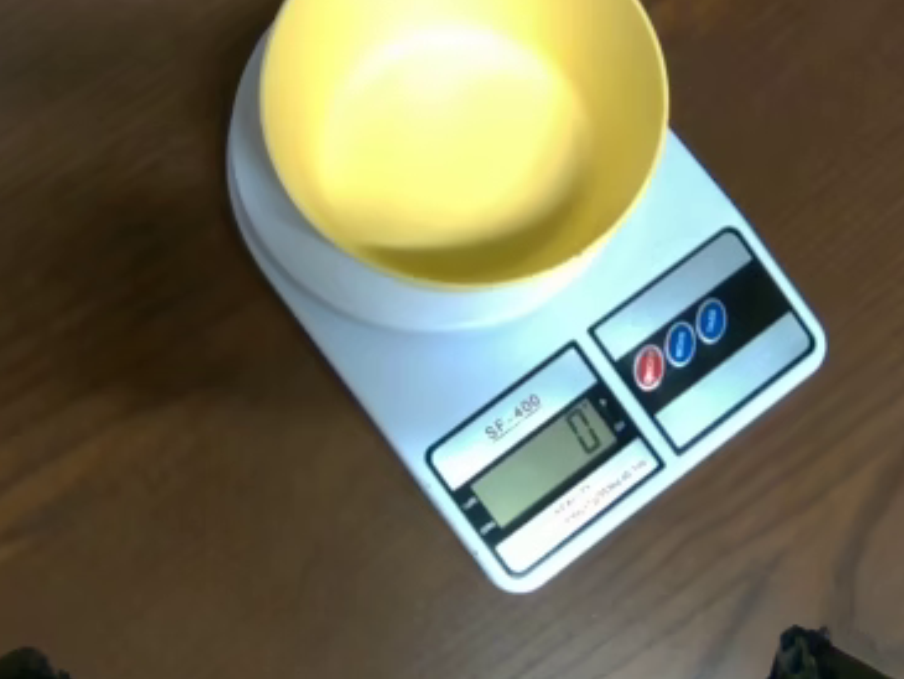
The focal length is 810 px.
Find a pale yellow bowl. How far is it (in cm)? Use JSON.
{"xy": [466, 75], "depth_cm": 28.0}
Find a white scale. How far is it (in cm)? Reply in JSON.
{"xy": [548, 410], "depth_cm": 28.3}
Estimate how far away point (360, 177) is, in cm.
27.6
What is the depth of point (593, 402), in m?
0.285
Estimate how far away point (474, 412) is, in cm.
28.1
